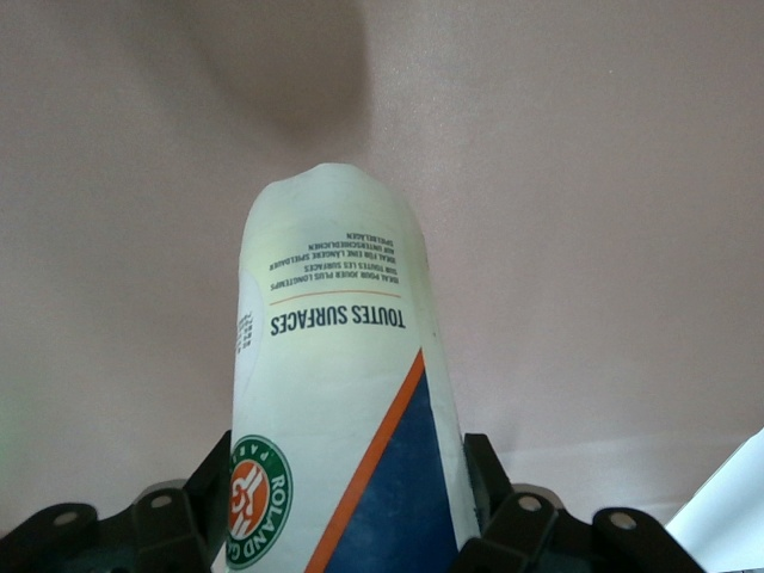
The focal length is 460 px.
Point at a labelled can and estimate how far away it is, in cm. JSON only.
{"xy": [351, 482], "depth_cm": 10.9}
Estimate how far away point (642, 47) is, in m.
0.224
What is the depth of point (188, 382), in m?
0.382
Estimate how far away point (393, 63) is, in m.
0.220
